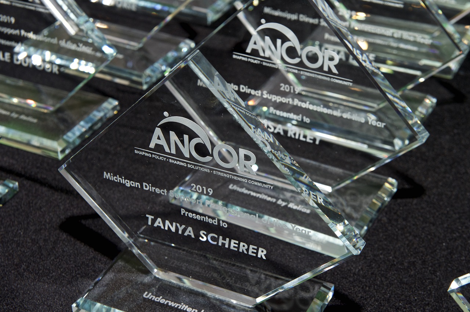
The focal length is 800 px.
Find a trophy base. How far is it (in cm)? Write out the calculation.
Position in the image: (143, 56)
Edges: (75, 71), (194, 48)
Apparent size = √((194 - 75)² + (71 - 48)²) = 121 px
Physical size ≈ 8.5 cm
Depth = focal length × physical size / apparent size = 800 × 8.5 / 121 = 56.2 cm
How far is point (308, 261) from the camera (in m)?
0.336
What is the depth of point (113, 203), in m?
0.350
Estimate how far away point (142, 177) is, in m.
0.340
